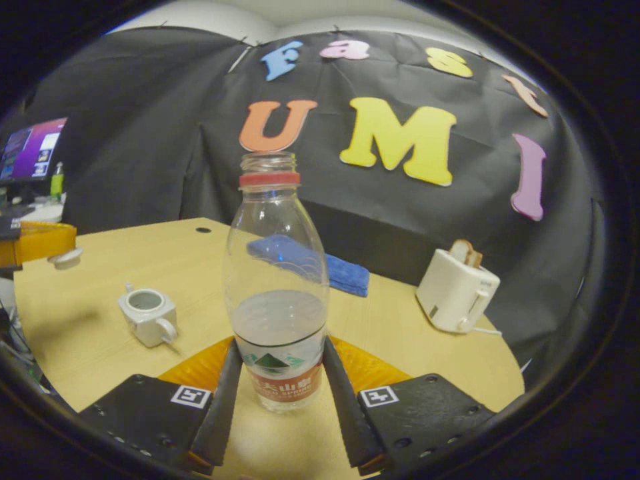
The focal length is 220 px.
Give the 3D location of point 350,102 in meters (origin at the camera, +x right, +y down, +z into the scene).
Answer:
(0.131, -0.535, 0.611)

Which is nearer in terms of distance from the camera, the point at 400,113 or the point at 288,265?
the point at 288,265

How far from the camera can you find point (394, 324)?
357 millimetres

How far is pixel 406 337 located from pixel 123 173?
1163mm

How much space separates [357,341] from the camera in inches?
11.17

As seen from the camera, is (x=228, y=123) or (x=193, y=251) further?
(x=228, y=123)

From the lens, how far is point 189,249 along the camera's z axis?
467 mm

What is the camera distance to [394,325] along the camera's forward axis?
1.163 ft

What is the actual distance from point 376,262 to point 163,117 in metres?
1.059

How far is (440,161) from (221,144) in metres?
0.785

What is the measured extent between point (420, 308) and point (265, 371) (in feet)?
1.484

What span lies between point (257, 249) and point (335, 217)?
55.6 cm

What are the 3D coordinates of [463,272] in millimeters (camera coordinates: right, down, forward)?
(265, 56, 332)

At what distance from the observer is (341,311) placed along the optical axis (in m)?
0.365

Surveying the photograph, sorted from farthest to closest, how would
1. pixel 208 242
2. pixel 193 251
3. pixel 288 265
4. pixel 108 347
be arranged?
1. pixel 208 242
2. pixel 193 251
3. pixel 108 347
4. pixel 288 265

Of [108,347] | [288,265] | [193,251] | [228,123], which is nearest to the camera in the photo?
[288,265]

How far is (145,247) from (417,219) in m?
0.693

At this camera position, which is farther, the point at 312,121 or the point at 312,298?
the point at 312,121

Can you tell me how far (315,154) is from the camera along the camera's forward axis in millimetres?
658

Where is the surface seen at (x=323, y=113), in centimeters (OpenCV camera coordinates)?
(3.4, -49.8, 64.9)

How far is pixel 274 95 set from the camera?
0.694 metres

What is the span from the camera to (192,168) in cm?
81.6

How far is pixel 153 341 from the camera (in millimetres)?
154
